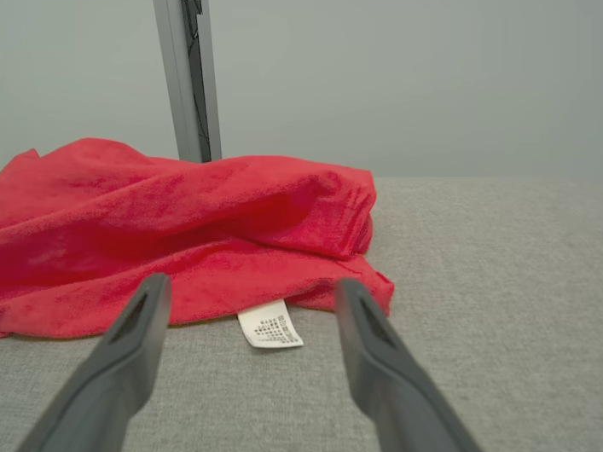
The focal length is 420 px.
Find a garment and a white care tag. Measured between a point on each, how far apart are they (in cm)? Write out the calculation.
Garment: pixel (26, 263), depth ≈ 22.7 cm
White care tag: pixel (264, 320), depth ≈ 21.6 cm
Gap across the image ≈ 13.3 cm
Depth gap = 22.7 - 21.6 = 1.1 cm
Total distance = sqrt(gap across the image^2 + depth gap^2) = sqrt(13.3^2 + 1.1^2) = 13.3 cm
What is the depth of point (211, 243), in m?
0.252
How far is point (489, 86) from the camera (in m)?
0.590
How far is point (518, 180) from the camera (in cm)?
37.3
